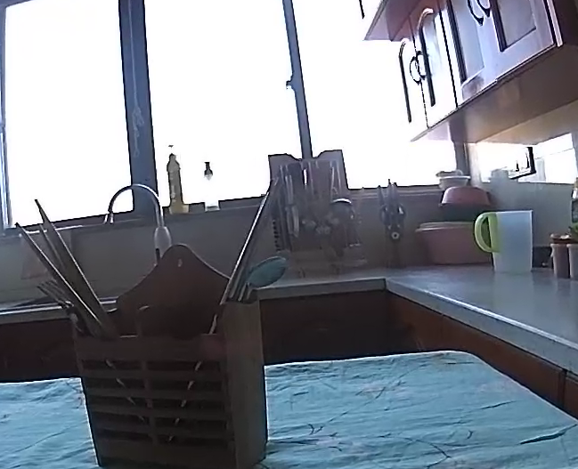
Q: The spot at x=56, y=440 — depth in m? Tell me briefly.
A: Somewhere near 0.49 m.
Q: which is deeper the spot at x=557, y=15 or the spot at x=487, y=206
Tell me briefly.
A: The spot at x=487, y=206 is further away.
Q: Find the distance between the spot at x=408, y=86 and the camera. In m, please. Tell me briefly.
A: 1.99 m from the camera.
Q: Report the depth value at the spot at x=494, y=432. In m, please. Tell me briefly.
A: 0.43 m.
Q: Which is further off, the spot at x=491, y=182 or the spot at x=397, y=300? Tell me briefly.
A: It would be the spot at x=491, y=182.
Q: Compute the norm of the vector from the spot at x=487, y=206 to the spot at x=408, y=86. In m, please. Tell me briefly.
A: Best guess: 0.54 m.
